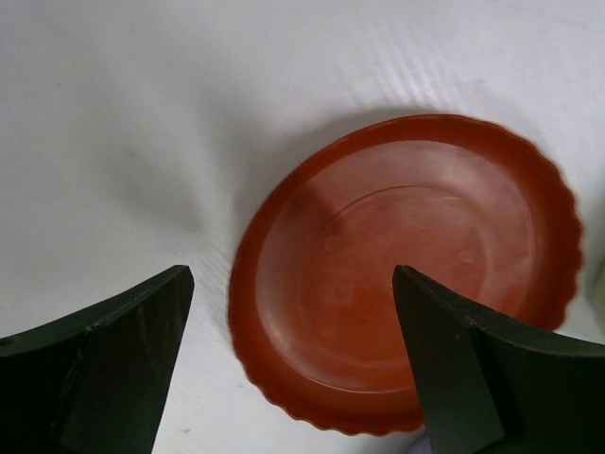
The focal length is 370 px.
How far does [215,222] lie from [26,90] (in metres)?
0.09

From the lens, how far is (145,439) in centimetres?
10.7

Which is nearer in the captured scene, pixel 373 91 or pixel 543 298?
pixel 373 91

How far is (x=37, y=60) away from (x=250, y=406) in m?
0.19

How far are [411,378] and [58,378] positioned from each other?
187 mm

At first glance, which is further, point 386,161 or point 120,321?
point 386,161

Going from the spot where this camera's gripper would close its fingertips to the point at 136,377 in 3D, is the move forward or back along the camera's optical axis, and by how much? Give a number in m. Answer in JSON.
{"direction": "back", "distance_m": 0.047}

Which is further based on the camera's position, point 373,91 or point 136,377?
point 373,91

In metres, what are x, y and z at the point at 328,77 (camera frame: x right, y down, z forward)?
(0.009, -0.062, 0.148)

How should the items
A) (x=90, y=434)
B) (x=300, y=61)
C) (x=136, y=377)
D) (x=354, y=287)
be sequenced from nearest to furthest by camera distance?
(x=90, y=434) < (x=136, y=377) < (x=300, y=61) < (x=354, y=287)

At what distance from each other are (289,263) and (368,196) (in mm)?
48

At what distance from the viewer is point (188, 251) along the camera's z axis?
0.555 ft

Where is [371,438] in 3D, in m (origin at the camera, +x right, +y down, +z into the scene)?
(0.041, 0.130, 0.231)

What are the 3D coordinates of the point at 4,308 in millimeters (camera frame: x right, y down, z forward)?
(-140, 35, 170)

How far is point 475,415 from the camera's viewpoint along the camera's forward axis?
0.08 meters

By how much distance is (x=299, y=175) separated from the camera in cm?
16.0

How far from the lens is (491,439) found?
0.246 feet

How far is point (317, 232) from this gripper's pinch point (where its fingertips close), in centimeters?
3.0

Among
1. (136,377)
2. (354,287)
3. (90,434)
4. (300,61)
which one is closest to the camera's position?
(90,434)

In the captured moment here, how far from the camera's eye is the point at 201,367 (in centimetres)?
19.5

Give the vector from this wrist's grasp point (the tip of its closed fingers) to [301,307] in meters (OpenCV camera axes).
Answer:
(0.004, 0.022, 0.037)

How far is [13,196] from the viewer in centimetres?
15.1

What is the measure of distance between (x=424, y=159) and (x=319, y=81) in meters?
0.06

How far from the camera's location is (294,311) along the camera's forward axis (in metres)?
0.19

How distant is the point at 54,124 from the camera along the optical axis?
0.468 feet

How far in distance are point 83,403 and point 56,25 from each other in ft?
0.42

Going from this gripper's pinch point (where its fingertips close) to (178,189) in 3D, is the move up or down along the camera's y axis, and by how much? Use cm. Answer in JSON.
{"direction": "up", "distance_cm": 3.4}
